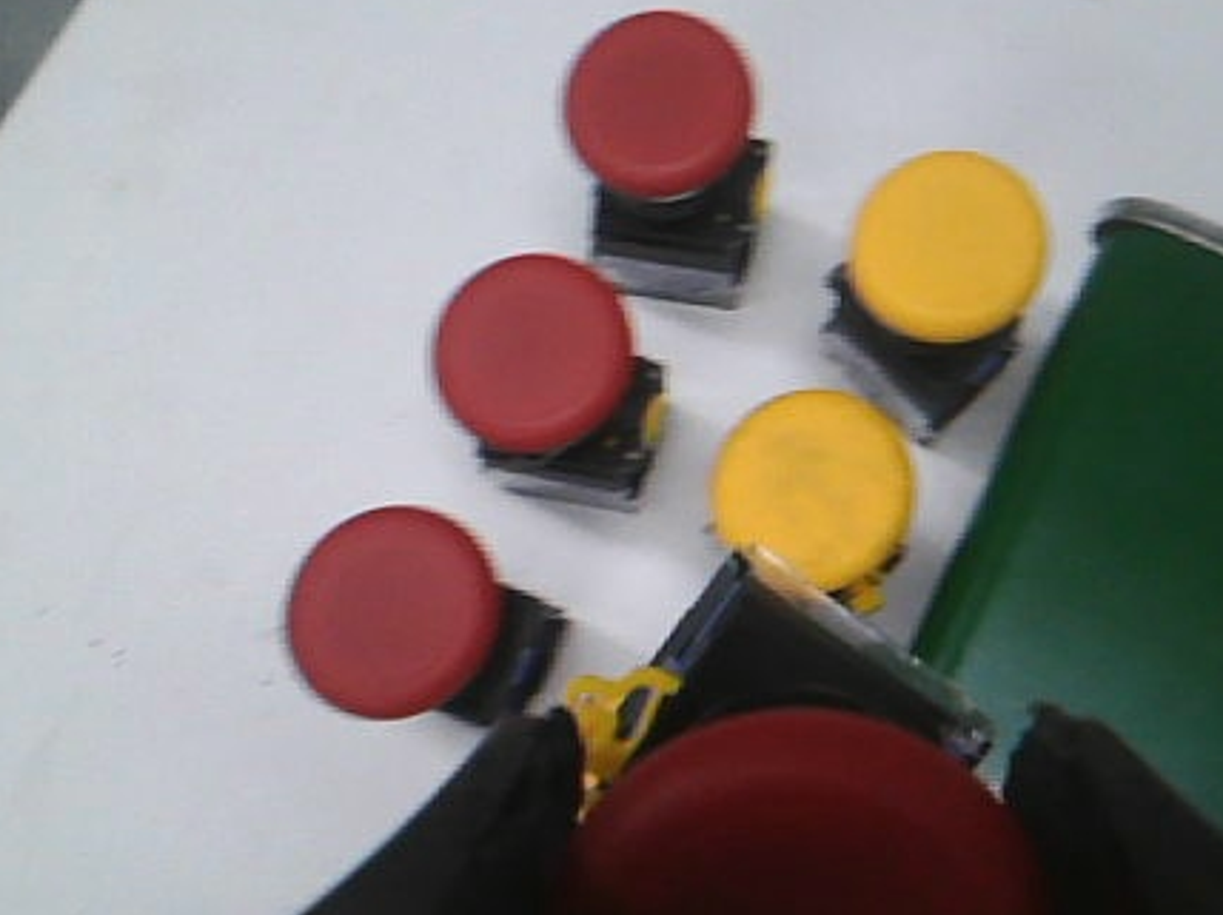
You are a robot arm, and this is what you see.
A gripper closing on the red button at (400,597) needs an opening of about 0.037 m.
